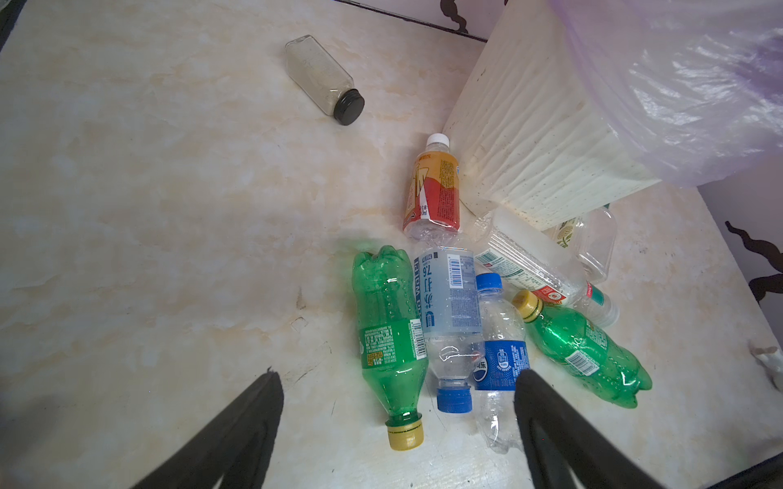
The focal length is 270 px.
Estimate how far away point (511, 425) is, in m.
0.245
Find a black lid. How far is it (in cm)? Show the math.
Location: (349, 106)
Endpoints: (338, 120), (360, 94)
Span in pixels = √((360 − 338)² + (120 − 94)²) = 34 px
Real span ≈ 4.0 cm
Distance from the camera = focal length × real span / span in pixels = 270 × 4.0 / 34 = 31.8 cm
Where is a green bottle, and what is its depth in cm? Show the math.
Location: (392, 349)
Endpoints: (360, 351), (424, 344)
Span in pixels = √((424 − 360)² + (351 − 344)²) = 64 px
Real span ≈ 5.6 cm
Distance from the camera = focal length × real span / span in pixels = 270 × 5.6 / 64 = 23.6 cm
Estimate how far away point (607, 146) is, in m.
0.218
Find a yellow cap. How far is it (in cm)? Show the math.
Location: (406, 437)
Endpoints: (388, 440), (423, 432)
Span in pixels = √((423 − 388)² + (440 − 432)²) = 36 px
Real span ≈ 2.9 cm
Distance from the camera = focal length × real span / span in pixels = 270 × 2.9 / 36 = 21.8 cm
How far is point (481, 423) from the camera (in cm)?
25.5
